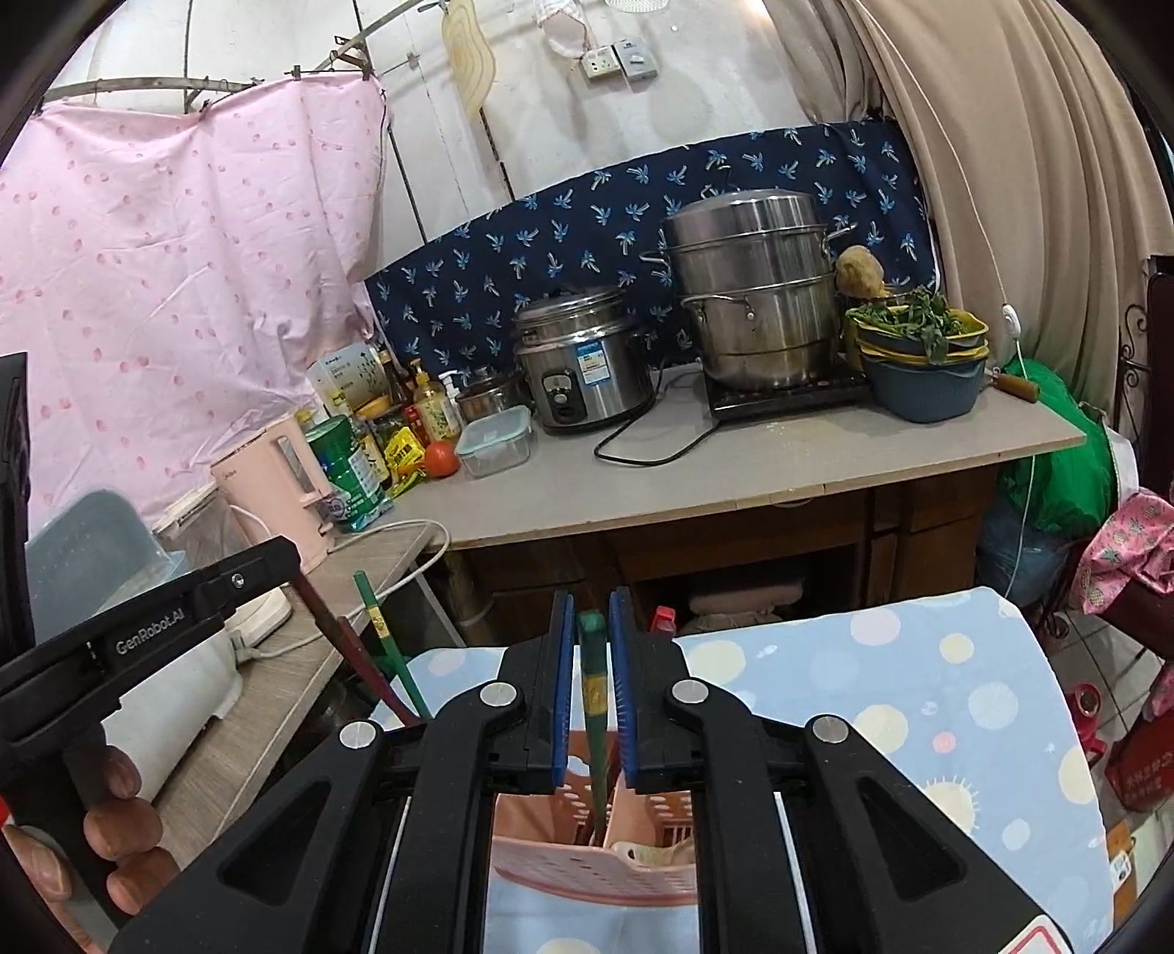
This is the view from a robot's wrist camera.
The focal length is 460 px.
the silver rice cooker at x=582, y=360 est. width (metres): 0.24
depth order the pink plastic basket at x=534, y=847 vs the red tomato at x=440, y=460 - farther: red tomato
